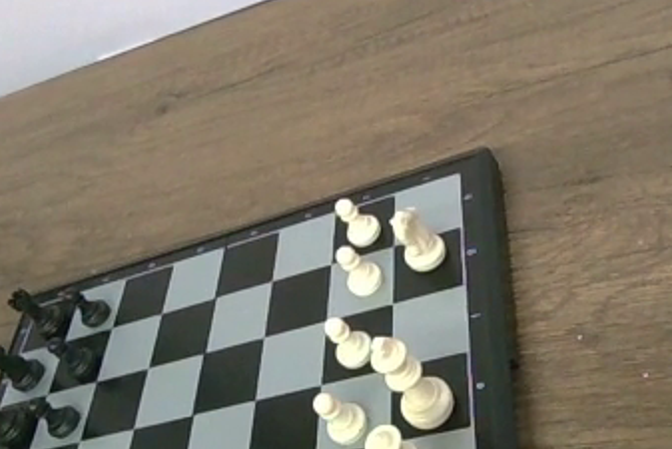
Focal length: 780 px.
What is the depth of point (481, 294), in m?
0.31
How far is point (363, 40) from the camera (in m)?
0.49
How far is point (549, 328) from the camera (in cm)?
30.9
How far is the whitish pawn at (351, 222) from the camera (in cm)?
35.9
